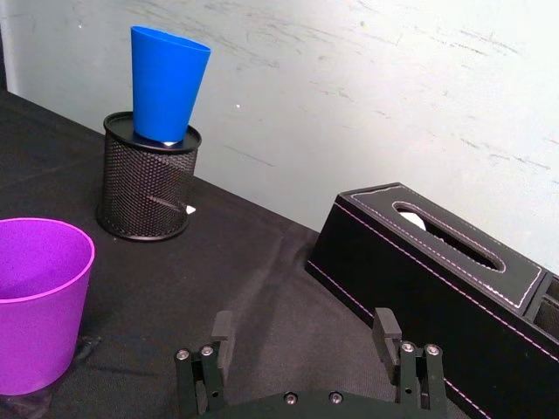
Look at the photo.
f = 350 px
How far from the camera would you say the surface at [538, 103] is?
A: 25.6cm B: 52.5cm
B
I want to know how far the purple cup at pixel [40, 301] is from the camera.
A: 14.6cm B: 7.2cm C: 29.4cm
A
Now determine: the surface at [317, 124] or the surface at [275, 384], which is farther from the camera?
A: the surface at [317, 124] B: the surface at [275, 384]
A
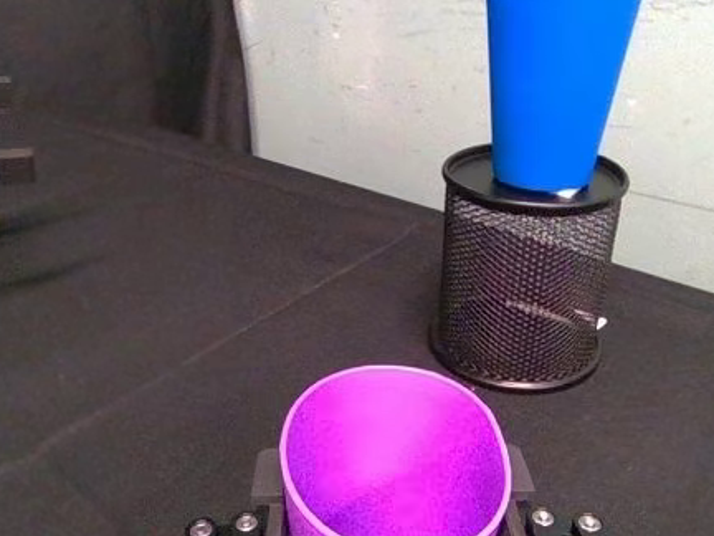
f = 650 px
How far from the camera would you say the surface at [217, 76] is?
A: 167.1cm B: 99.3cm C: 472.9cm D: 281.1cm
B
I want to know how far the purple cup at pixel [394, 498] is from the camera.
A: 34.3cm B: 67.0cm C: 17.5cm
C
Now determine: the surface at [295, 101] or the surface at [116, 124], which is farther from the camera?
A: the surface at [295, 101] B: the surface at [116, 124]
A
